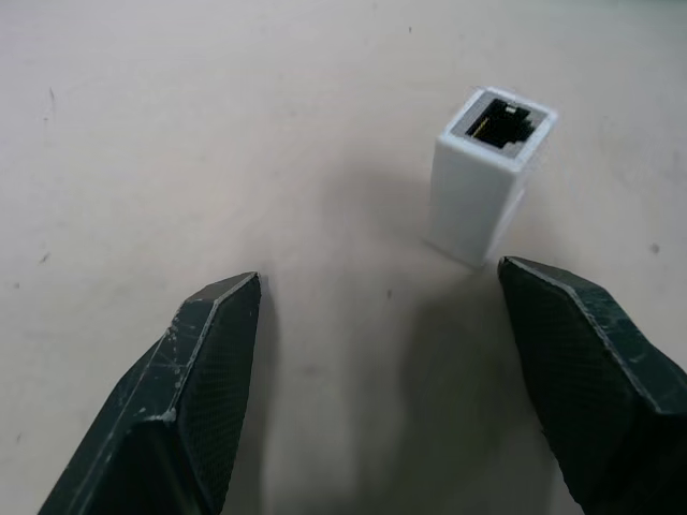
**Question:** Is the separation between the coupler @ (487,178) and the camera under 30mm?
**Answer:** No

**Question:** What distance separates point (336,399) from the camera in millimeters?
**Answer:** 91mm

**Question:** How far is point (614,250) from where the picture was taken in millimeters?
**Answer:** 106mm

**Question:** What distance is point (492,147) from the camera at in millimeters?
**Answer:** 81mm

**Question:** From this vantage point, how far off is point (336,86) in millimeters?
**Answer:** 142mm

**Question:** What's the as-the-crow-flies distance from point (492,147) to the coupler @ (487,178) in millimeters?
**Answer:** 6mm

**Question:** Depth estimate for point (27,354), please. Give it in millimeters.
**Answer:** 100mm

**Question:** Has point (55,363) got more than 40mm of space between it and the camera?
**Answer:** Yes

